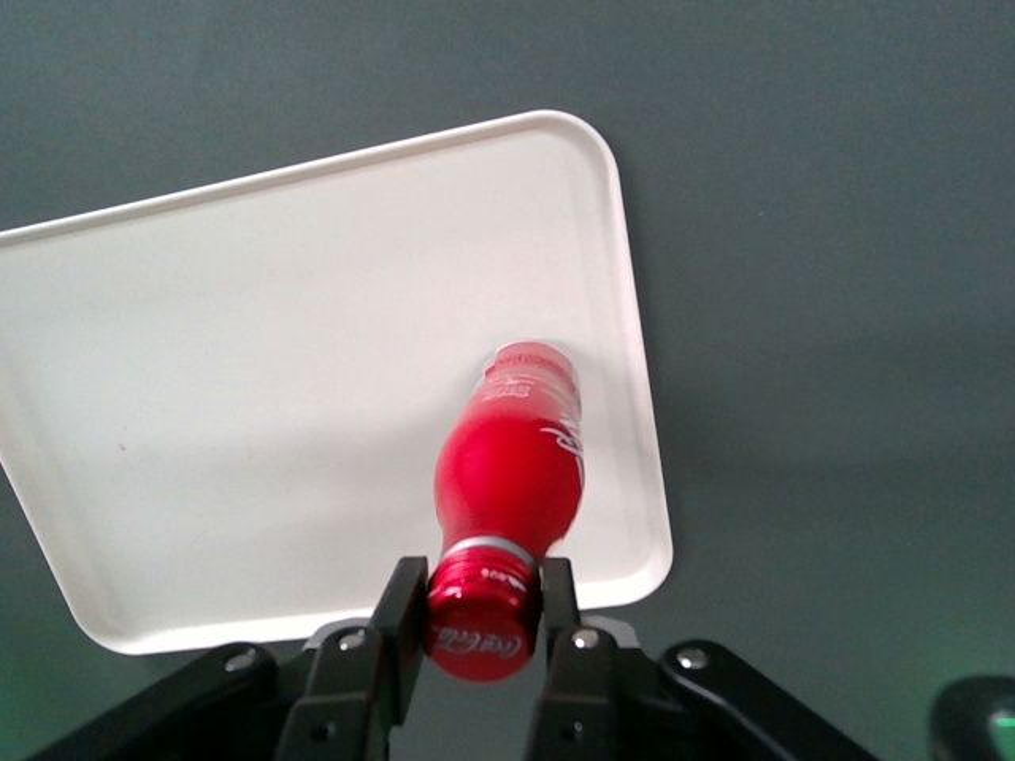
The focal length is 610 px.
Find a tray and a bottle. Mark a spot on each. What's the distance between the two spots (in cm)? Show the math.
Tray: at (241, 360), depth ~ 33.4 cm
Bottle: at (509, 479), depth ~ 18.1 cm
Gap across the image ~ 15.3 cm
Depth gap = 33.4 - 18.1 = 15.3 cm
Total distance = sqrt(gap across the image**2 + depth gap**2) = sqrt(15.3**2 + 15.3**2) = 21.6 cm
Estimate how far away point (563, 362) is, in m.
0.304
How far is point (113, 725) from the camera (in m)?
0.088
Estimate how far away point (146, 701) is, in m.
0.094
